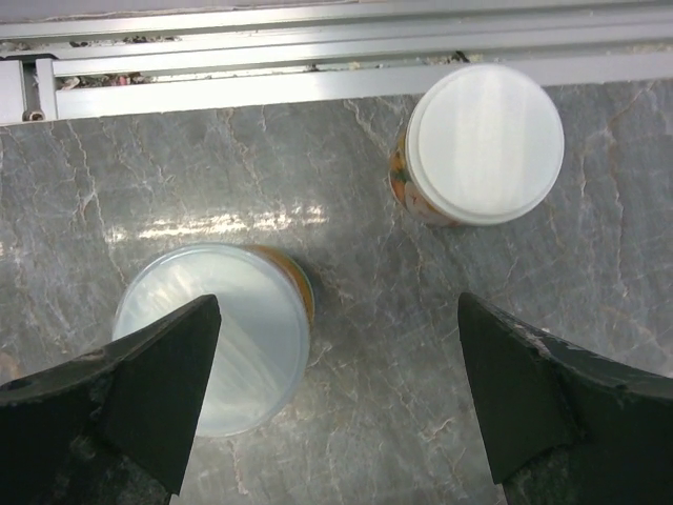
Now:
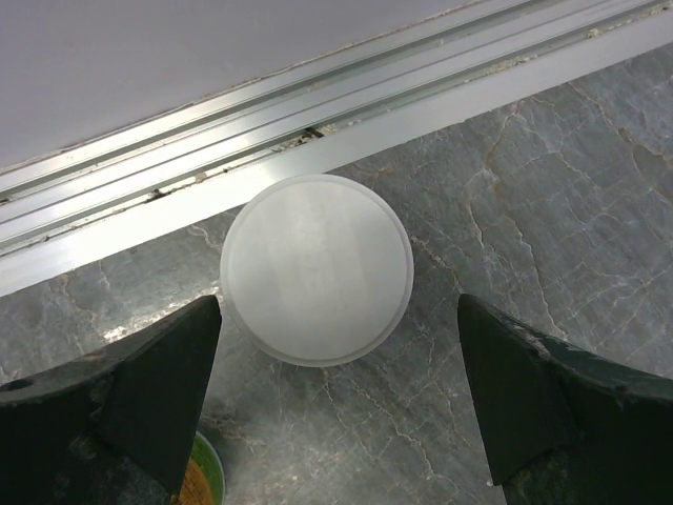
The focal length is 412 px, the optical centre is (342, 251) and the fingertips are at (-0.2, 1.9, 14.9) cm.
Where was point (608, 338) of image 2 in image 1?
[661, 305]
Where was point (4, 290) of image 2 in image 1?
[177, 107]
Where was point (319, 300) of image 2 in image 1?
[484, 167]
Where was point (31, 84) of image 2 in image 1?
out of view
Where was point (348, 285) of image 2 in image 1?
[510, 165]
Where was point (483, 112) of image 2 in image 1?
[621, 80]
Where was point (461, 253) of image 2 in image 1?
[563, 194]
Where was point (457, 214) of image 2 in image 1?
[571, 161]
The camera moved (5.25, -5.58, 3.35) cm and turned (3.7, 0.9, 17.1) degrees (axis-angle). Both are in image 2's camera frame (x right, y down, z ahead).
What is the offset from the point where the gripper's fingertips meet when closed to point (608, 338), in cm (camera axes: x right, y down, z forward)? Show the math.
In image 1: (661, 305)
Lens distortion: small
Corrected for the turn = (661, 305) rotated by (-3.7, -0.9, -17.1) degrees = (657, 236)
Parallax in y = 236 - 338 = -102 px
Pixels from centre = 236 - 251 = -15 px
Depth = (focal length * move down - pixels from centre * move ahead) / parallax = (412 * (-5.58) - (-15) * 3.35) / (-102) = (-2298.96 - (-50.25)) / (-102) = -2248.71 / (-102) = 22.0 cm
Right of the camera = (x - centre x) * depth / focal length = (608 - 342) * 22.0 / 412 = 14.2 cm
Down from the camera = (y - centre y) * depth / focal length = (338 - 251) * 22.0 / 412 = 4.6 cm
Offset = (right, down, depth) - fingertips = (14.2, 4.6, 22.0) - (-0.2, 1.9, 14.9) = (14.4, 2.7, 7.1) cm
Between the fingers? no
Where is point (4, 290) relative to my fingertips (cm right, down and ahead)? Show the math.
In image 1: (177, 107)
Lens distortion: small
Corrected for the turn = (177, 107) rotated by (-3.7, -0.9, -17.1) degrees = (141, 190)
Parallax in x = 141 - 4 = 137 px
Pixels from centre = 141 - 342 = -201 px
Depth = (focal length * move right - pixels from centre * move ahead) / parallax = (412 * 5.25 - (-201) * 3.35) / 137 = (2163 - (-673.35)) / 137 = 2836.35 / 137 = 20.7 cm
Right of the camera ≈ -17.3 cm
Down from the camera ≈ 2.0 cm
Offset = (right, down, depth) - fingertips = (-17.3, 2.0, 20.7) - (-0.2, 1.9, 14.9) = (-17.1, 0.1, 5.8) cm
Between the fingers? no
